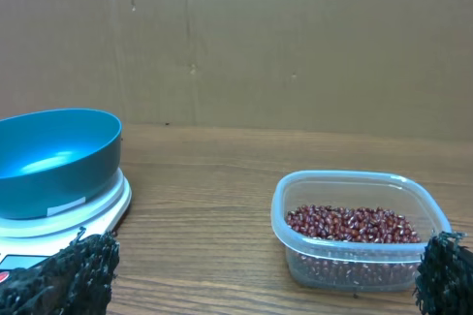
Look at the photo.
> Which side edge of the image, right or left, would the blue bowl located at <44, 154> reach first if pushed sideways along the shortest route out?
left
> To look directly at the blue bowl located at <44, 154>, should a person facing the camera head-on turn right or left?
right
